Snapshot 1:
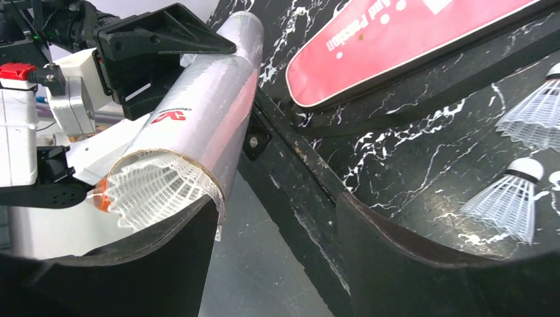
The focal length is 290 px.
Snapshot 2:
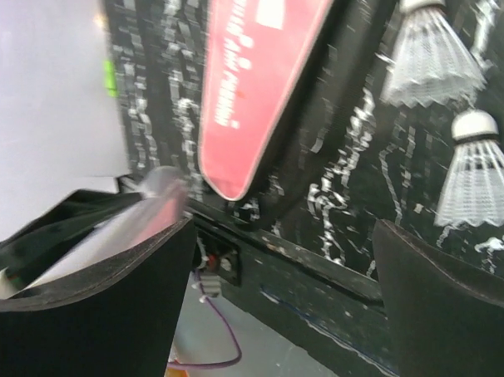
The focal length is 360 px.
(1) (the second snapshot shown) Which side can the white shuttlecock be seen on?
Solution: Right.
